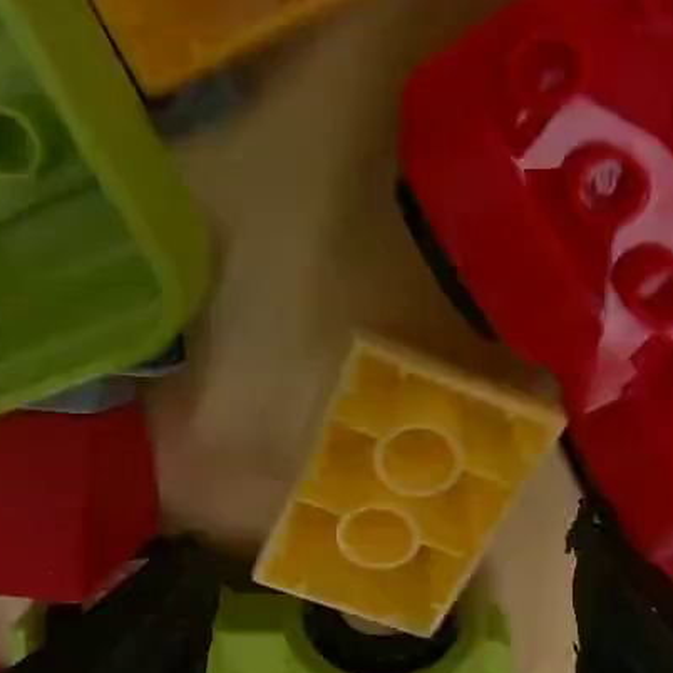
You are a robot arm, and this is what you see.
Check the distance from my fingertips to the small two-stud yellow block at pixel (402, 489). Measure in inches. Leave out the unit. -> 0.6
